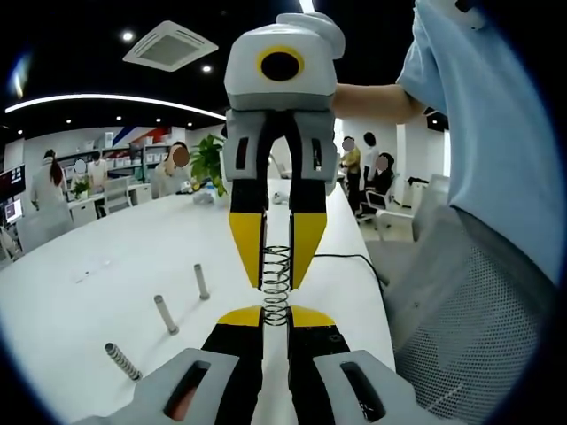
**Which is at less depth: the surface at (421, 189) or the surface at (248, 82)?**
The surface at (248, 82) is in front.

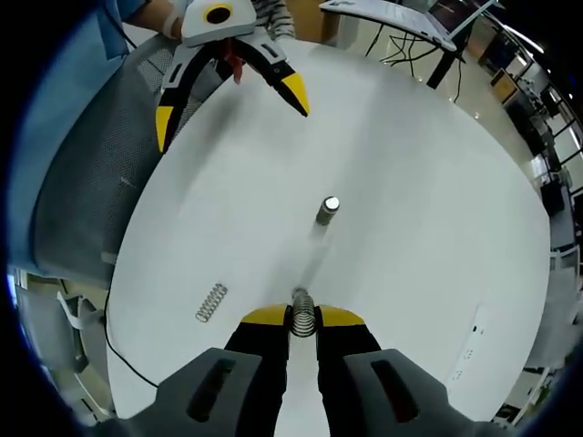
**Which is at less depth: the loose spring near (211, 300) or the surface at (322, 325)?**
The surface at (322, 325) is in front.

